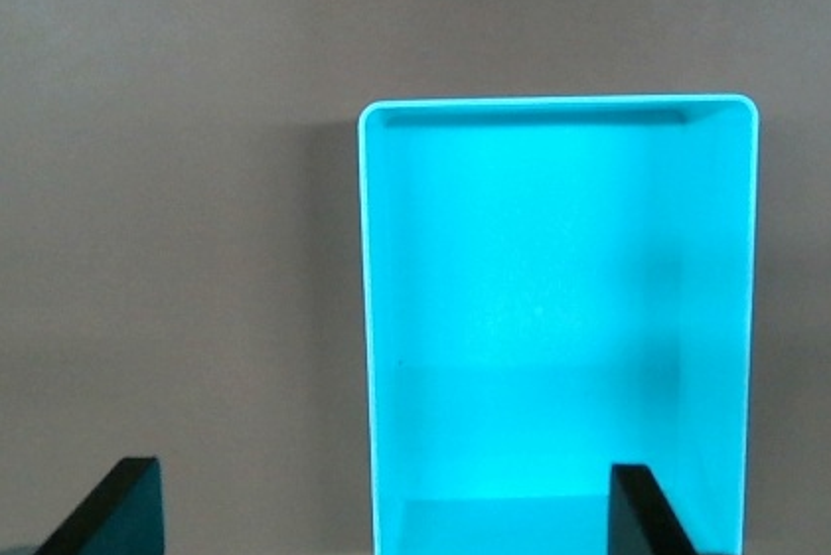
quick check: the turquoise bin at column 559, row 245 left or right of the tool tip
right

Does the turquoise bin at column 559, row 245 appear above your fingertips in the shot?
yes

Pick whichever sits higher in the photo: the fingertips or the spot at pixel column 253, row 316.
the spot at pixel column 253, row 316

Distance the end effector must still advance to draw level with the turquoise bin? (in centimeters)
39.4 centimeters

